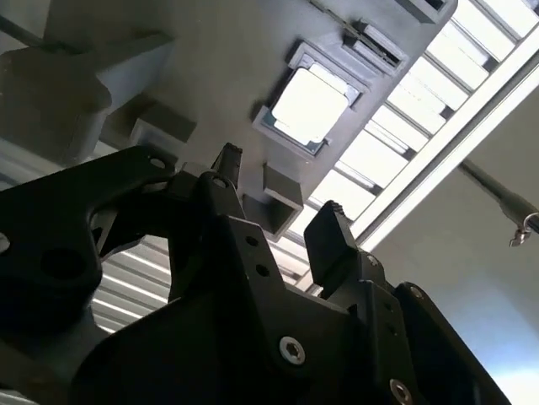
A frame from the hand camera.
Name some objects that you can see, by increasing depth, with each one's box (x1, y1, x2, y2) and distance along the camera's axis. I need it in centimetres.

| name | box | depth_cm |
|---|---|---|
| gray plastic block | [130, 103, 196, 162] | 21.2 |
| gray square holder | [253, 41, 369, 161] | 21.5 |
| metal rod | [0, 15, 44, 46] | 21.8 |
| white square block | [272, 68, 349, 145] | 22.6 |
| gray plastic block | [243, 165, 303, 240] | 23.8 |
| metal rod | [460, 159, 510, 202] | 49.3 |

